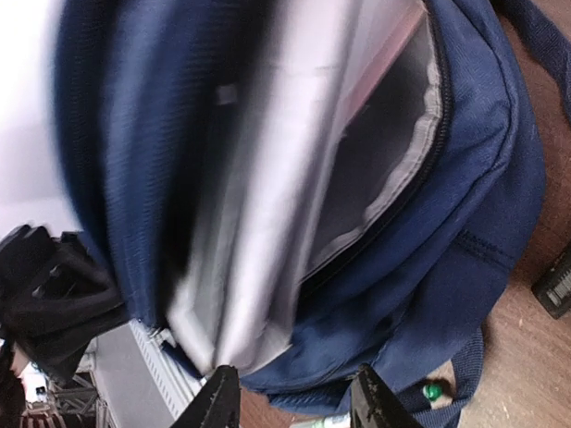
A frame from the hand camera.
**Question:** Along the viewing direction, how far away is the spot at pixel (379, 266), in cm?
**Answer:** Around 12.6 centimeters.

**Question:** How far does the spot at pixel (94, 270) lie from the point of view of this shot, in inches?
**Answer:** Around 6.6 inches.

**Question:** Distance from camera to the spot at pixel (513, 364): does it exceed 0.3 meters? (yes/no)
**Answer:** No.

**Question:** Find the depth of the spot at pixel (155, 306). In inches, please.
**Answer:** Around 4.4 inches.

